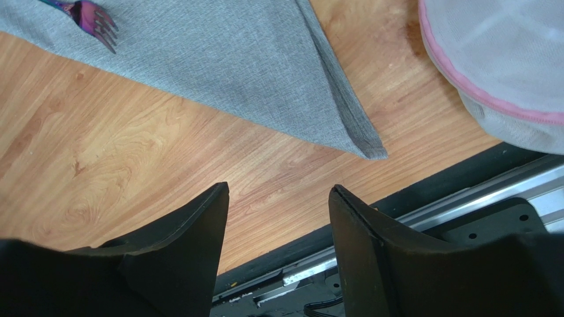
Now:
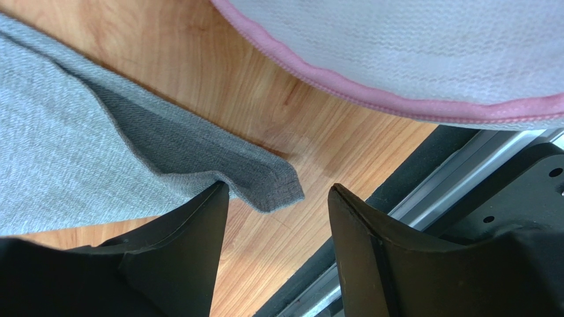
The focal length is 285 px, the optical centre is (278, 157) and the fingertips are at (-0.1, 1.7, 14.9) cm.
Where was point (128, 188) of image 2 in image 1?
[277, 104]
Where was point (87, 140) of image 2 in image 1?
[278, 65]
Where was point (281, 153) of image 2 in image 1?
[376, 129]
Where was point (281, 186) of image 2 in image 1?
[375, 147]
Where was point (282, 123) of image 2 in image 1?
[389, 111]
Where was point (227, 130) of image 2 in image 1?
[358, 100]
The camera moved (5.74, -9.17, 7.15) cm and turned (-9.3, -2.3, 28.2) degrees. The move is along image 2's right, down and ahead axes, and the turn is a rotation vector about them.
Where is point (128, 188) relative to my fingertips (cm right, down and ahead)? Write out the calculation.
In image 1: (277, 104)
Lens distortion: small
Corrected for the turn = (277, 104) rotated by (9.3, 2.3, -28.2) degrees = (251, 61)
Disparity in y = 61 - 188 = -127 px
Pixels from centre = 61 - 157 = -96 px
Depth = (focal length * move down - pixels from centre * move ahead) / disparity = (285 * (-9.17) - (-96) * 7.15) / (-127) = (-2613.45 - (-686.4)) / (-127) = -1927.05 / (-127) = 15.2 cm
Right of the camera = (x - centre x) * depth / focal length = (128 - 278) * 15.2 / 285 = -8.0 cm
Down from the camera = (y - centre y) * depth / focal length = (188 - 157) * 15.2 / 285 = 1.7 cm
From the fingertips = (right, down, depth) - fingertips = (-8.0, 1.7, 15.2) - (-0.1, 1.7, 14.9) = (-7.9, 0.0, 0.3) cm
If I closed now, would that point be between the fingertips? no
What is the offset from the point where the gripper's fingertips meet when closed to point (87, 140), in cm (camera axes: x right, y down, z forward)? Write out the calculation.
In image 1: (278, 65)
Lens distortion: small
Corrected for the turn = (278, 65) rotated by (9.3, 2.3, -28.2) degrees = (231, 22)
Disparity in x = 231 - 87 = 144 px
Pixels from centre = 231 - 278 = -47 px
Depth = (focal length * move right - pixels from centre * move ahead) / disparity = (285 * 5.74 - (-47) * 7.15) / 144 = (1635.9 - (-336.05)) / 144 = 1971.95 / 144 = 13.7 cm
Right of the camera ~ -9.3 cm
Down from the camera ~ -0.8 cm
From the fingertips = (right, down, depth) - fingertips = (-9.3, -0.8, 13.7) - (-0.1, 1.7, 14.9) = (-9.2, -2.5, -1.2) cm
If I closed now, would that point be between the fingertips? no
